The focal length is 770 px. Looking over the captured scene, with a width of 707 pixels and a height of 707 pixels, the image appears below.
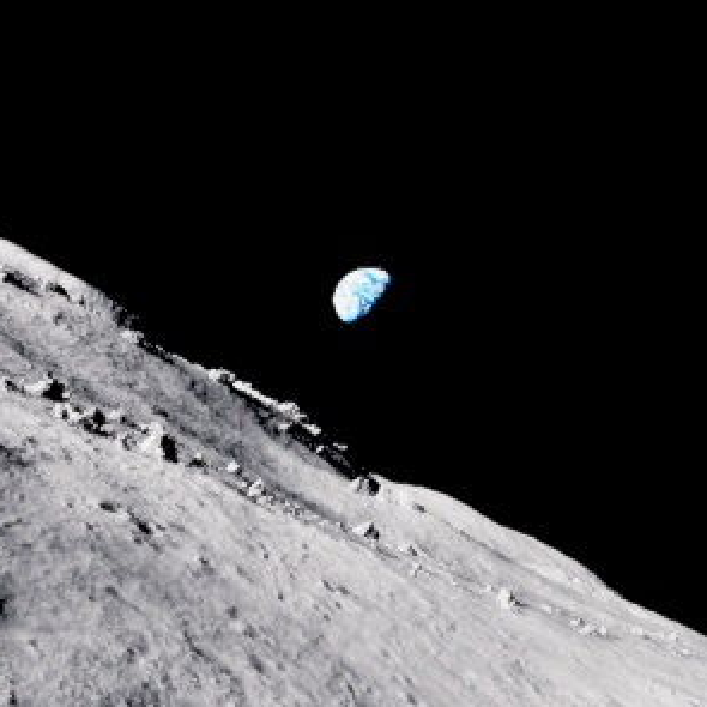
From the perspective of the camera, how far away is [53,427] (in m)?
27.6

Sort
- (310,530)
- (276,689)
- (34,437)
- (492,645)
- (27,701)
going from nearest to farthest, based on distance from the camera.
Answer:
1. (27,701)
2. (276,689)
3. (492,645)
4. (34,437)
5. (310,530)

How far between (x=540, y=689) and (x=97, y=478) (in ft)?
42.0

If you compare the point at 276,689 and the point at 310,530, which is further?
the point at 310,530

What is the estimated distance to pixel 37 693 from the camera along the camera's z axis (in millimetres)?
7710

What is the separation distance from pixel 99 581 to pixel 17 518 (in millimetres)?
2389

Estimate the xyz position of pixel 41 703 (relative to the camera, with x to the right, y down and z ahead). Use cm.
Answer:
(-324, 369, 756)

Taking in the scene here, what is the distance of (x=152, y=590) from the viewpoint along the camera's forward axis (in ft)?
42.9

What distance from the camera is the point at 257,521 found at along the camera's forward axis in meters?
25.0

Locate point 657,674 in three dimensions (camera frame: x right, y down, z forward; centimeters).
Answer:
(917, 986, 2246)

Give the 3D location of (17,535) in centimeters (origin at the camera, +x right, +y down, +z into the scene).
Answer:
(-569, 318, 1260)

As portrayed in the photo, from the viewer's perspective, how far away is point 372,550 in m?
28.9

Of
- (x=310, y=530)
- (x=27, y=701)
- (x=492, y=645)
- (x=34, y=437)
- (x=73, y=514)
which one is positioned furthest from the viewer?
(x=310, y=530)

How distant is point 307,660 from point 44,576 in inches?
187

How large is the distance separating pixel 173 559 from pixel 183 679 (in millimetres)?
6012

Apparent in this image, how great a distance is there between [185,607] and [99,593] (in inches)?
69.8

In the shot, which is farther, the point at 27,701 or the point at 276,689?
the point at 276,689

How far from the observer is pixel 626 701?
18779mm

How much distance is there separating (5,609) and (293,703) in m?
4.28

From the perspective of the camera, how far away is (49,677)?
820 centimetres

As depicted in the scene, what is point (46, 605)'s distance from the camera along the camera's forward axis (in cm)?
1022

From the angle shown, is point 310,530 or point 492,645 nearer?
point 492,645

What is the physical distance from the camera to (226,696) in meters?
10.0
